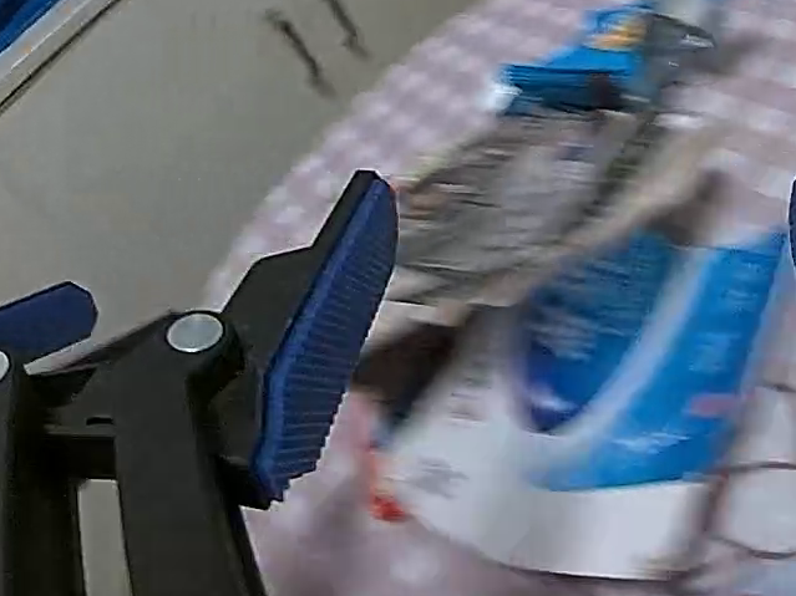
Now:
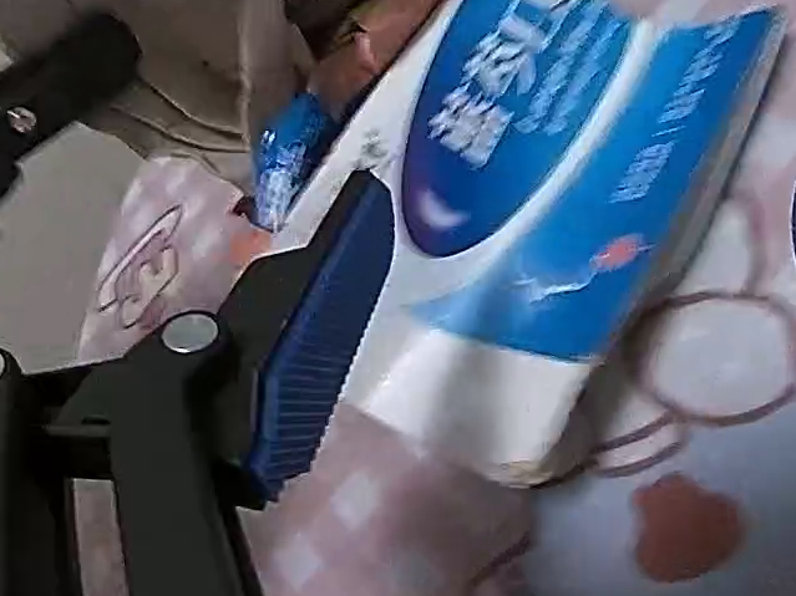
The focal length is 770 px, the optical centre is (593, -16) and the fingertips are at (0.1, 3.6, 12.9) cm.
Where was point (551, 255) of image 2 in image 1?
[635, 422]
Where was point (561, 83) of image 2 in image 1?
[635, 299]
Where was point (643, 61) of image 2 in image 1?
[704, 278]
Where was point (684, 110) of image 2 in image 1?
[741, 306]
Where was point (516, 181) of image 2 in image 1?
[604, 369]
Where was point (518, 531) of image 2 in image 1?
out of view
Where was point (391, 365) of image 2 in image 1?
[503, 513]
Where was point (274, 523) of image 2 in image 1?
out of view
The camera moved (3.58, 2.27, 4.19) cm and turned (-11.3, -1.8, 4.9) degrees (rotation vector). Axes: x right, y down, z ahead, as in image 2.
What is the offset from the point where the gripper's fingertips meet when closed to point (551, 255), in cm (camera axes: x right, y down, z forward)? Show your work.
Same point in image 1: (635, 422)
Lens distortion: too large to triangulate
Depth by eye ≈ 14.1 cm
Right of the camera ≈ -0.8 cm
Down from the camera ≈ 5.2 cm
Offset = (right, down, depth) - fingertips = (-0.8, 5.2, 14.1) - (0.1, 3.6, 12.9) = (-0.9, 1.6, 1.2) cm
Between the fingers? no
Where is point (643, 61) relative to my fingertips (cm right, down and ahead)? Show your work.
Same point in image 1: (704, 278)
Lens distortion: too large to triangulate
Depth by eye ≈ 17.3 cm
Right of the camera = (x - centre x) * depth / focal length = (643 - 593) * 17.3 / 770 = 1.1 cm
Down from the camera = (y - centre y) * depth / focal length = (61 - (-16)) * 17.3 / 770 = 1.7 cm
Offset = (right, down, depth) - fingertips = (1.1, 1.7, 17.3) - (0.1, 3.6, 12.9) = (1.0, -1.9, 4.4) cm
Between the fingers? no
